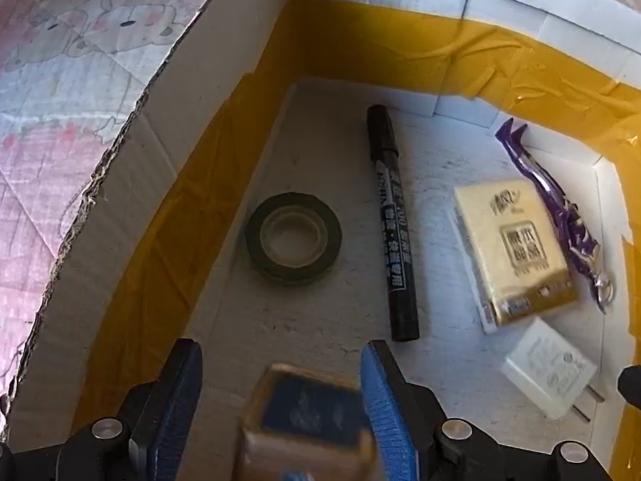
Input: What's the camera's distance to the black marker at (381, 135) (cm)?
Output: Roughly 22.0 centimetres from the viewpoint.
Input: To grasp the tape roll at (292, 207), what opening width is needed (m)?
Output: About 0.048 metres, judging by the image.
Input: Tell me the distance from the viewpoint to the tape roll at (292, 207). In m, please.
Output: It's roughly 0.213 metres from the lens.
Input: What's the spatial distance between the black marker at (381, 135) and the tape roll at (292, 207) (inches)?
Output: About 2.6 inches, straight-line.
